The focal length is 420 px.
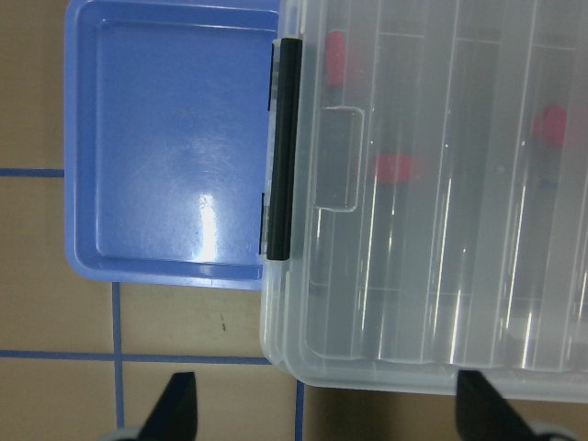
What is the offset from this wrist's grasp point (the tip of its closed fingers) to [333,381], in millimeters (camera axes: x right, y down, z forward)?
(20, 83, 211)

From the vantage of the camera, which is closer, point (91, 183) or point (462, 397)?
point (462, 397)

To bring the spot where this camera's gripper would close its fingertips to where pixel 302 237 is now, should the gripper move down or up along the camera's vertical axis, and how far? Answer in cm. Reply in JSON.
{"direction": "up", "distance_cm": 4.4}

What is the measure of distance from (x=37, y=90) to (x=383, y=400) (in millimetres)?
583

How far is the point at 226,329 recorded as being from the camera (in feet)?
1.798

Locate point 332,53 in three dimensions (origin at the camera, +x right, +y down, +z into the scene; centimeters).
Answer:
(2.8, -13.8, 35.4)

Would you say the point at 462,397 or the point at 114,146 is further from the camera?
the point at 114,146

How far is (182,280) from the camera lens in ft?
1.686

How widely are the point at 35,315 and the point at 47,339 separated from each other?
0.115 feet

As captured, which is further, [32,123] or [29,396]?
[29,396]

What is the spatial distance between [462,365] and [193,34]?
0.458 m

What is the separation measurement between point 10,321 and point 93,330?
0.356ft

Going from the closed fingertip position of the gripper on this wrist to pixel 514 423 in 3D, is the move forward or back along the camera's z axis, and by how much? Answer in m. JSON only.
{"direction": "back", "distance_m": 0.049}

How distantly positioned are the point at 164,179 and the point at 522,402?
54.6 cm

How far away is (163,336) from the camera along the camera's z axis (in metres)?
0.550

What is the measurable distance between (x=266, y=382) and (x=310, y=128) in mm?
360

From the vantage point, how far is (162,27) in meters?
0.497

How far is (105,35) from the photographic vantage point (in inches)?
19.65

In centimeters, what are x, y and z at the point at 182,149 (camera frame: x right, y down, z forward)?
(-14.0, -8.6, 51.7)

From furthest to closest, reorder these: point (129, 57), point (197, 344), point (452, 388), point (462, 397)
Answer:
point (197, 344)
point (129, 57)
point (452, 388)
point (462, 397)

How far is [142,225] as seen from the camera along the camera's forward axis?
529 mm

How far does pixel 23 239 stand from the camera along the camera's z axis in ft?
1.754

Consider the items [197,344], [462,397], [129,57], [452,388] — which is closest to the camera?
[462,397]

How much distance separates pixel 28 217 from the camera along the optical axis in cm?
53.1

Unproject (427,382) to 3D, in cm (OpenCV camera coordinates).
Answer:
(11.3, 14.2, 37.2)

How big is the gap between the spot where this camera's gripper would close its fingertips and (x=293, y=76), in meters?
0.247

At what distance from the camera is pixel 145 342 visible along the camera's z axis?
0.552 meters
